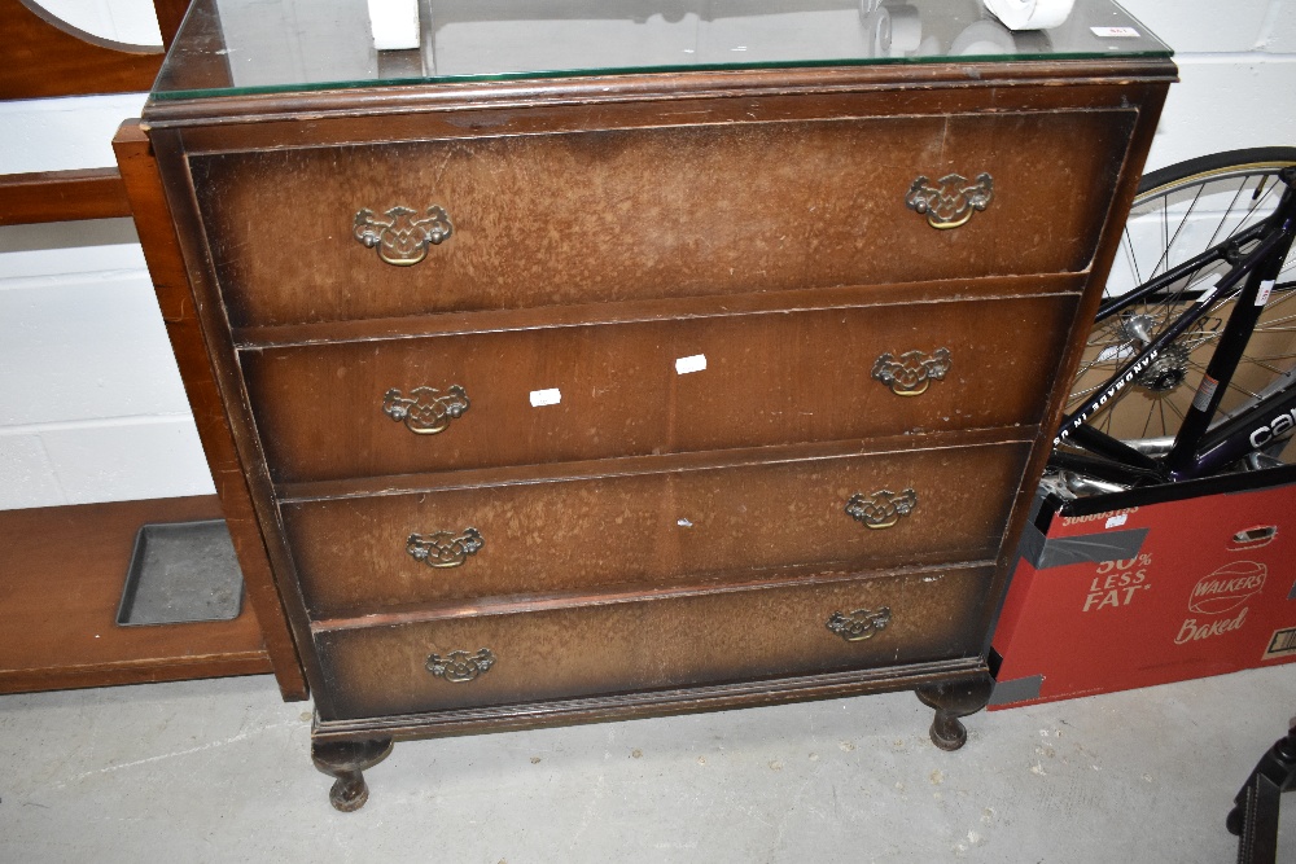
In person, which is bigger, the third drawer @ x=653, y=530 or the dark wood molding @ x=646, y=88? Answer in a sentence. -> Of the third drawer @ x=653, y=530 and the dark wood molding @ x=646, y=88, the object with the longer maximum extent is the dark wood molding.
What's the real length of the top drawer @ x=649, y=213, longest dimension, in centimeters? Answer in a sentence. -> In real life, the top drawer @ x=649, y=213 is about 76 cm long.
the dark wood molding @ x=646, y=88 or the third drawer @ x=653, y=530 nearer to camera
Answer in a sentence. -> Of the two, the dark wood molding @ x=646, y=88 and the third drawer @ x=653, y=530, the one nearest the camera is the dark wood molding.
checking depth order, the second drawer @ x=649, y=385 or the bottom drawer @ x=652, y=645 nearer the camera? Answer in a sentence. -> Of the second drawer @ x=649, y=385 and the bottom drawer @ x=652, y=645, the shallower in depth is the second drawer.
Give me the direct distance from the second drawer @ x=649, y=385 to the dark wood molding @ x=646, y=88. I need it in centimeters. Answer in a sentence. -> Taking depth into account, the second drawer @ x=649, y=385 and the dark wood molding @ x=646, y=88 are 28 cm apart.
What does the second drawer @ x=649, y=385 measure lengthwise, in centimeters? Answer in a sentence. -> Tip to tip, the second drawer @ x=649, y=385 measures about 74 cm.
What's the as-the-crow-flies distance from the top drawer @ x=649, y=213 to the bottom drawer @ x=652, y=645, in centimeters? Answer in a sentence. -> The top drawer @ x=649, y=213 and the bottom drawer @ x=652, y=645 are 51 cm apart.
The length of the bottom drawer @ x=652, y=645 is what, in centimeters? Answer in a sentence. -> End to end, the bottom drawer @ x=652, y=645 spans about 69 cm.
